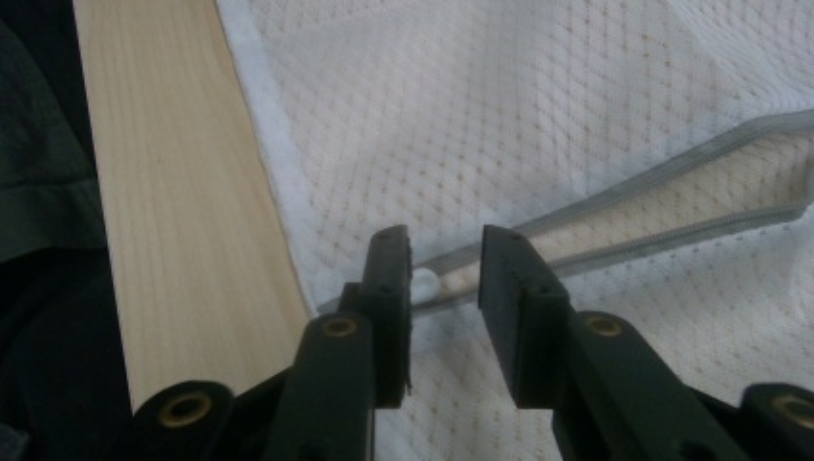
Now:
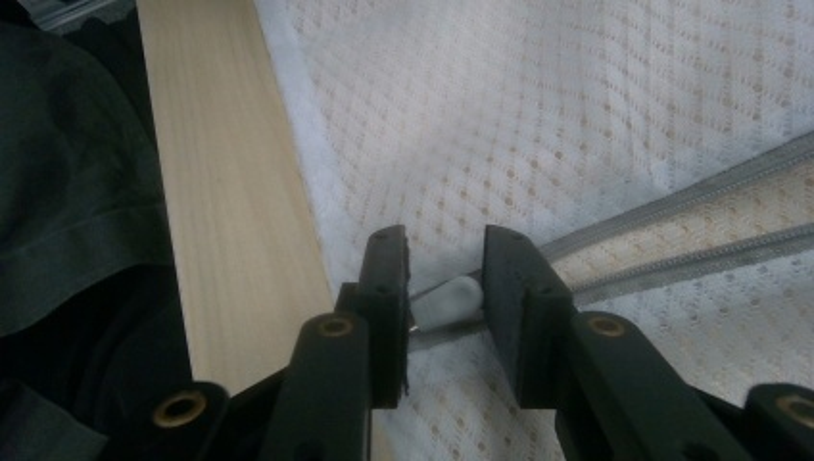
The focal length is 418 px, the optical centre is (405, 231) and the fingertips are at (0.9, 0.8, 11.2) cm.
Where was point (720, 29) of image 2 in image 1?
[621, 70]
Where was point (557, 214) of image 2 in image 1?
[498, 212]
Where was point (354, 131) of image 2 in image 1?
[317, 132]
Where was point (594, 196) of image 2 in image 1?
[527, 199]
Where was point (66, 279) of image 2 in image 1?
out of view
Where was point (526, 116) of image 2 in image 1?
[472, 129]
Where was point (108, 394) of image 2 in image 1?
[8, 381]
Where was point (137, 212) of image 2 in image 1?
[48, 191]
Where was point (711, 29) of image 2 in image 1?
[615, 70]
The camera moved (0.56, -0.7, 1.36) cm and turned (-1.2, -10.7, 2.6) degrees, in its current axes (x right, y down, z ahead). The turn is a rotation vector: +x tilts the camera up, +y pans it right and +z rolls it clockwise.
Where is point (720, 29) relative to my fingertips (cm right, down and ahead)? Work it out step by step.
Same point in image 1: (621, 70)
Lens distortion: small
Corrected for the turn = (621, 70) rotated by (1.2, 10.7, -2.6) degrees = (725, 26)
Parallax in x = 725 - 720 = 5 px, too small to triangulate
Depth by eye: about 12.3 cm
Right of the camera = (x - centre x) * depth / focal length = (720 - 405) * 12.3 / 418 = 9.3 cm
Down from the camera = (y - centre y) * depth / focal length = (29 - 231) * 12.3 / 418 = -5.9 cm
From the fingertips = (right, down, depth) - fingertips = (9.3, -5.9, 12.3) - (0.9, 0.8, 11.2) = (8.4, -6.7, 1.1) cm
Between the fingers? no
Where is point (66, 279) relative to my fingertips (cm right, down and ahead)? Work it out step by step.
Same point in image 1: out of view, so can't triangulate
Depth by eye: about 18.2 cm
Right of the camera = (x - centre x) * depth / focal length = (66 - 405) * 18.2 / 418 = -14.8 cm
Down from the camera = (y - centre y) * depth / focal length = (279 - 231) * 18.2 / 418 = 2.1 cm
From the fingertips = (right, down, depth) - fingertips = (-14.8, 2.1, 18.2) - (0.9, 0.8, 11.2) = (-15.7, 1.3, 7.0) cm
Between the fingers? no
